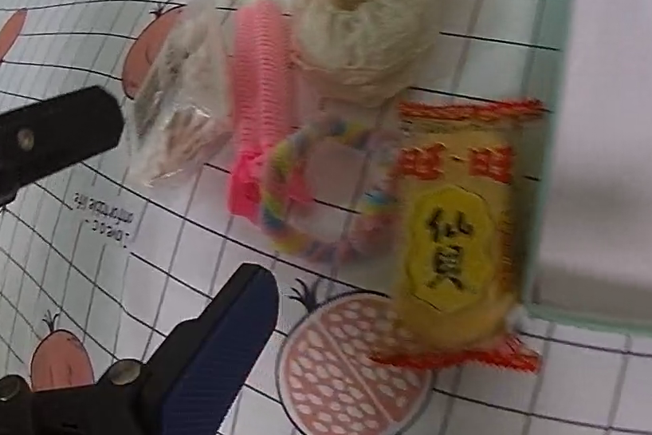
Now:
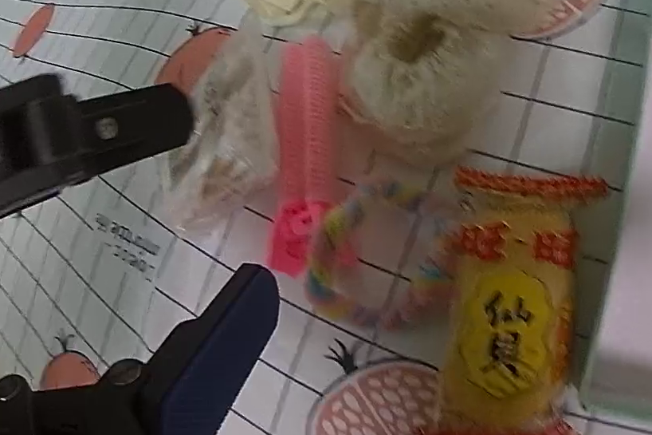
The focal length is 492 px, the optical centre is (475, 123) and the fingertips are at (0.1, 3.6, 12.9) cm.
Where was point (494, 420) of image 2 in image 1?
[446, 337]
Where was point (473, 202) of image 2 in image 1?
[412, 128]
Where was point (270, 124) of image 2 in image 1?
[227, 83]
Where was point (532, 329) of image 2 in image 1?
[474, 242]
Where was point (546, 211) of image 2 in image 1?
[481, 130]
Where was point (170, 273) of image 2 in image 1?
[144, 236]
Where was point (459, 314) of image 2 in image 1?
[403, 234]
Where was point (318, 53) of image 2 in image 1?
[268, 13]
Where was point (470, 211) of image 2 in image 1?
[410, 136]
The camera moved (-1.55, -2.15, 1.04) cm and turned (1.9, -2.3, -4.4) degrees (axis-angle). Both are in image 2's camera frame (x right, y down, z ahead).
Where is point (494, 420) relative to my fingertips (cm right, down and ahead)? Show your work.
In image 1: (446, 337)
Lens distortion: too large to triangulate
Depth ≈ 13.6 cm
Right of the camera ≈ 0.6 cm
Down from the camera ≈ 9.4 cm
Offset = (right, down, depth) - fingertips = (0.6, 9.4, 13.6) - (0.1, 3.6, 12.9) = (0.5, 5.8, 0.7) cm
Would the fingertips close on that exact spot? no
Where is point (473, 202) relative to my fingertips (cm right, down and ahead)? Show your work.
In image 1: (412, 128)
Lens distortion: small
Corrected for the turn = (412, 128) rotated by (-1.9, 2.3, 4.4) degrees = (431, 140)
Shift in y = 140 - 202 = -62 px
Pixels from centre = 140 - 123 = 17 px
Depth = (focal length * move down - pixels from centre * move ahead) / shift = (492 * (-2.15) - 17 * 1.04) / (-62) = (-1057.8 - 17.68) / (-62) = -1075.48 / (-62) = 17.3 cm
Right of the camera = (x - centre x) * depth / focal length = (473 - 475) * 17.3 / 492 = -0.1 cm
Down from the camera = (y - centre y) * depth / focal length = (202 - 123) * 17.3 / 492 = 2.8 cm
Offset = (right, down, depth) - fingertips = (-0.1, 2.8, 17.3) - (0.1, 3.6, 12.9) = (-0.2, -0.8, 4.4) cm
Would the fingertips close on that exact spot? no
